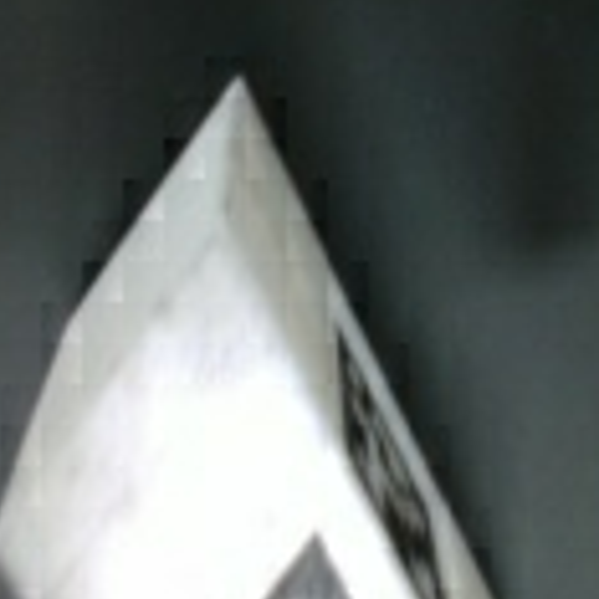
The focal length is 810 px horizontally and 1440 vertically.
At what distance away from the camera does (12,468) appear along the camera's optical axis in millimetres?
121

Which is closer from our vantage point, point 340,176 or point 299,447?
point 299,447

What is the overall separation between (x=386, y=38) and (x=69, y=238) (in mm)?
47

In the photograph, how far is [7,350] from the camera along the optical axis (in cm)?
11.7

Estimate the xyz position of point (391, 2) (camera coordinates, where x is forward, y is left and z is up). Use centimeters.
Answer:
(10.8, -1.2, 2.2)

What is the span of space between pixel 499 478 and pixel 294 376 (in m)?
0.051

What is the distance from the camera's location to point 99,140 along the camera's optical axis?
0.364 feet

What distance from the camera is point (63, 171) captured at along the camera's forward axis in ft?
0.366

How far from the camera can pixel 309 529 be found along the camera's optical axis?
0.279ft

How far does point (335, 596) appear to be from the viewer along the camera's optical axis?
8.6 cm

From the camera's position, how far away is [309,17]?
0.108 meters

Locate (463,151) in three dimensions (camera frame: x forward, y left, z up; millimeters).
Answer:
(112, -23, 12)

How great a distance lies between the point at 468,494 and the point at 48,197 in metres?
0.066

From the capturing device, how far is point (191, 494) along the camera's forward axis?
0.085m

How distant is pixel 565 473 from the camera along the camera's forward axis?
12.1 centimetres

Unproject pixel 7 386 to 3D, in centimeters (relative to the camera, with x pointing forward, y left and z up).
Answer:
(11.8, 4.2, -0.7)

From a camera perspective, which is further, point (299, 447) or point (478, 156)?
point (478, 156)

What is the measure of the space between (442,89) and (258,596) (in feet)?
0.156

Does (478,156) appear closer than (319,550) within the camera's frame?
No
